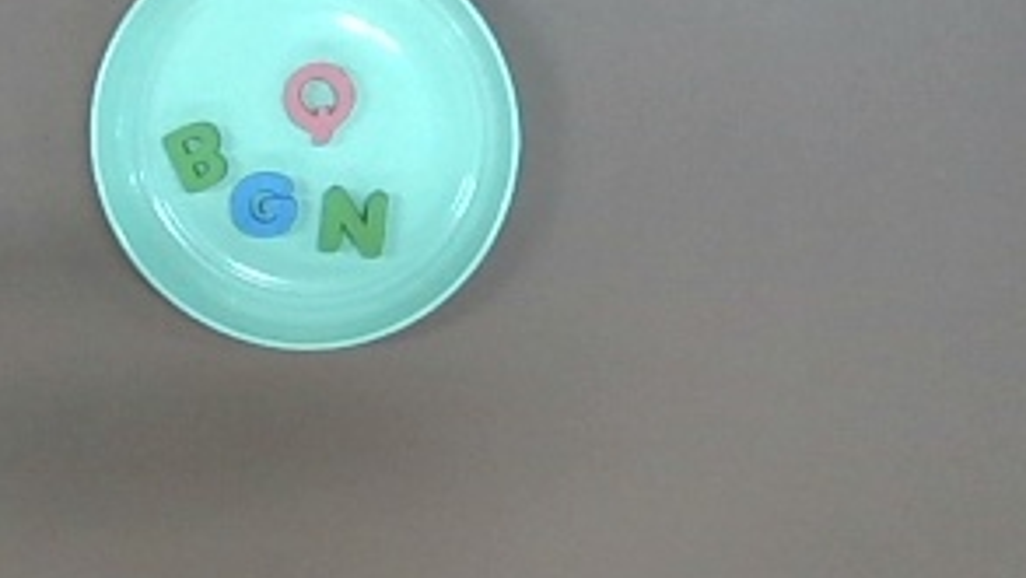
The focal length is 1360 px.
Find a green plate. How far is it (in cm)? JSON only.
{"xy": [306, 106], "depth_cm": 64.4}
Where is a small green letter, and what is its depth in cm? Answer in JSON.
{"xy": [351, 225], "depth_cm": 65.0}
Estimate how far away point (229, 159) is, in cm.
64.7
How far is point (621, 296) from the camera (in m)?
0.66
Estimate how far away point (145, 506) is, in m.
0.68
